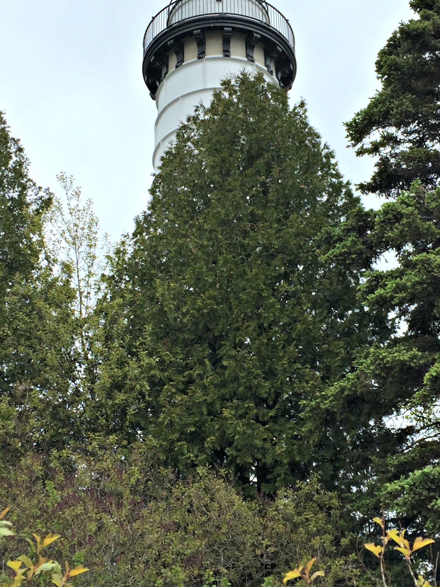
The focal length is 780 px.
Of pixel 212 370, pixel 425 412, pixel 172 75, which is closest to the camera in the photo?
pixel 425 412

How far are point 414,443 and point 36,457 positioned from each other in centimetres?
557

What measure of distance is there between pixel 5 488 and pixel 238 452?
3441 millimetres

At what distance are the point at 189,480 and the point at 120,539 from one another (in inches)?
89.6

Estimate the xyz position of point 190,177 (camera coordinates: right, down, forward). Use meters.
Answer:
(-0.60, -2.33, 15.61)

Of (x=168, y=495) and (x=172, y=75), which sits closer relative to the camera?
(x=168, y=495)

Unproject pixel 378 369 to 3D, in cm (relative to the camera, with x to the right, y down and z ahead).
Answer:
(218, 104, 1079)

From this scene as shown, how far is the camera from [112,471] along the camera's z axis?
34.1 feet

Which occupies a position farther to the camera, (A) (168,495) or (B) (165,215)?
(B) (165,215)

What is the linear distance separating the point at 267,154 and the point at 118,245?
3.57m

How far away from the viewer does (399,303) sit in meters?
11.1

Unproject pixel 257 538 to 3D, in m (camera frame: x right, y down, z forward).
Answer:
(0.46, 2.94, 9.61)

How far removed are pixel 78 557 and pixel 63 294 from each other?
279 inches

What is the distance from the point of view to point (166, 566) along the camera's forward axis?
9.39 metres

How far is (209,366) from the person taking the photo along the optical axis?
1300 cm

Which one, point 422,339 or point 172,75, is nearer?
point 422,339

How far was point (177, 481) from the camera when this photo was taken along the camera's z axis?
11.8 metres

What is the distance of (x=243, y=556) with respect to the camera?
9.52 m

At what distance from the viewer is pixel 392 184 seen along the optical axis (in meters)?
13.3

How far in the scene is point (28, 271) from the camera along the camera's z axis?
52.6 ft

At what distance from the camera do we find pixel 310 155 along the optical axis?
1552 centimetres

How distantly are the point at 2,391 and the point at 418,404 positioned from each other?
734 cm

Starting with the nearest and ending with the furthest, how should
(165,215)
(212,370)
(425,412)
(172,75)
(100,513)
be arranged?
1. (100,513)
2. (425,412)
3. (212,370)
4. (165,215)
5. (172,75)
